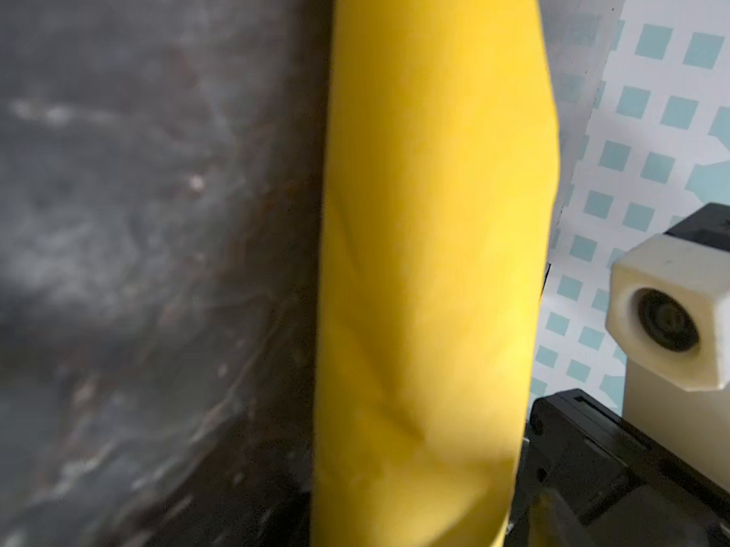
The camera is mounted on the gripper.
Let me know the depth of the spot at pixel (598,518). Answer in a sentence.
Seen from the camera, the spot at pixel (598,518) lies at a depth of 124 millimeters.
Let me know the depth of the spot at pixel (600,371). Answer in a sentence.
Seen from the camera, the spot at pixel (600,371) lies at a depth of 609 millimeters.
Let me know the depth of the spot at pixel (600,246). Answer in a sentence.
Seen from the camera, the spot at pixel (600,246) lies at a depth of 546 millimeters.
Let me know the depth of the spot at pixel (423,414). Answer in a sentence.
Seen from the camera, the spot at pixel (423,414) lies at a depth of 65 millimeters.
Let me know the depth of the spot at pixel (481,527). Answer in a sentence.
Seen from the camera, the spot at pixel (481,527) lies at a depth of 82 millimeters.
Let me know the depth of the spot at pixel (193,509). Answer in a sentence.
Seen from the camera, the spot at pixel (193,509) lies at a depth of 65 millimeters.
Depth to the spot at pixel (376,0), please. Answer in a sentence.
From where the picture was taken, the spot at pixel (376,0) is about 48 millimeters away.
